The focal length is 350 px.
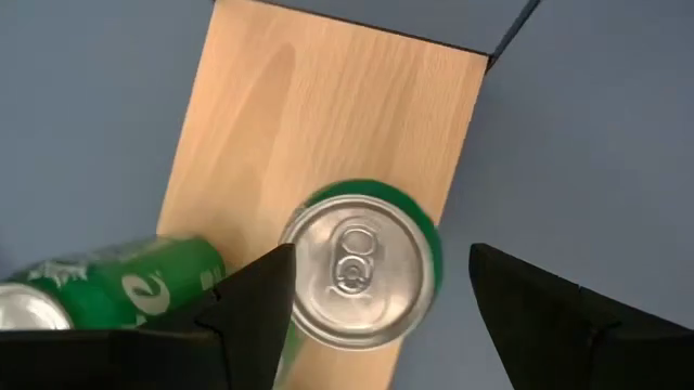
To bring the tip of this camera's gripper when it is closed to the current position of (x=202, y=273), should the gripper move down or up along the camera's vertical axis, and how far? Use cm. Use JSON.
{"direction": "down", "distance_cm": 2.8}

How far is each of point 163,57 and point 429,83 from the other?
0.242 meters

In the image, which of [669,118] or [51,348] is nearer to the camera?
[51,348]

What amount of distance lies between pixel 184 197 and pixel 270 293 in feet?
0.677

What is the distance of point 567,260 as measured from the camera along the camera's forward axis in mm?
256

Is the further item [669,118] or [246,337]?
[669,118]

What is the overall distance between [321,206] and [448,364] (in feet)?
0.707

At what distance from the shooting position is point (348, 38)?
24.3 cm

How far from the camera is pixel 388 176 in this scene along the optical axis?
0.770ft

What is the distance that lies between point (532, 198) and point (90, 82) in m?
0.401

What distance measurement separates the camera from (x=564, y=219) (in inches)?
10.12

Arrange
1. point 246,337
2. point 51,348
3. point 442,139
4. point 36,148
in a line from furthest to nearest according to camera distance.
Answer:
point 36,148, point 442,139, point 246,337, point 51,348

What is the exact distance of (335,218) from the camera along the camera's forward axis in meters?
0.115

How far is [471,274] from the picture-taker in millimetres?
107

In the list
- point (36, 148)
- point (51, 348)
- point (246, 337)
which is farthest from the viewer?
point (36, 148)

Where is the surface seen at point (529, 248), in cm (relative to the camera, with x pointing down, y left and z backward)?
(3.8, -13.4, -26.1)

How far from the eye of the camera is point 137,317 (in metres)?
0.157

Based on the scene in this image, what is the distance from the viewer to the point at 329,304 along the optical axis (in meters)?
0.115

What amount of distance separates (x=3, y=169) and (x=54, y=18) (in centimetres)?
15.5

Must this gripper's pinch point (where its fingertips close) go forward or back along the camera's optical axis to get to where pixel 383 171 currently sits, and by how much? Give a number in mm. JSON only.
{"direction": "forward", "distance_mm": 126}

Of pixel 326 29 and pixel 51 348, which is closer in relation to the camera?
pixel 51 348

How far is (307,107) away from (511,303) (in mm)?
199

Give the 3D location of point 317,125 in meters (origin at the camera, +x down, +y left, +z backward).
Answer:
(-0.051, 0.023, -0.246)

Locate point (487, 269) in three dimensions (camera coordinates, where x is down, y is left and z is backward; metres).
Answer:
(0.019, -0.037, -0.094)

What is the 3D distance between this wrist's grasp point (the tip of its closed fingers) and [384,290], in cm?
1.1

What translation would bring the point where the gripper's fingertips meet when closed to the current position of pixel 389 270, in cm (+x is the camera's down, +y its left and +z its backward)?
(0.4, -0.3, -0.3)

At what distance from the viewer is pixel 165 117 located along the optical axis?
314 mm
